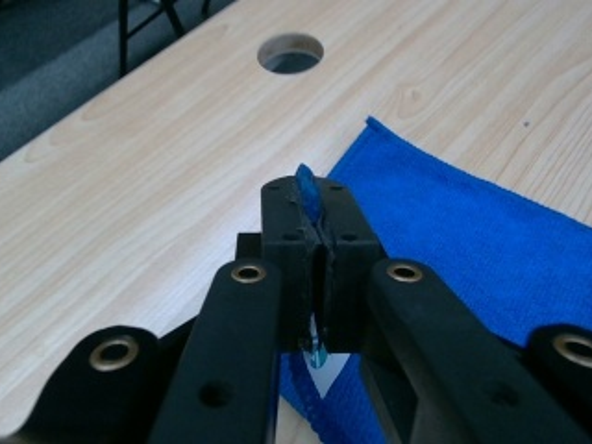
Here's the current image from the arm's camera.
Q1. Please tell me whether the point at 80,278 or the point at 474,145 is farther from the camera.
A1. the point at 474,145

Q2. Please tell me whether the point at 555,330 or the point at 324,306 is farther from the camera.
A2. the point at 324,306

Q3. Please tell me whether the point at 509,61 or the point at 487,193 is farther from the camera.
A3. the point at 509,61

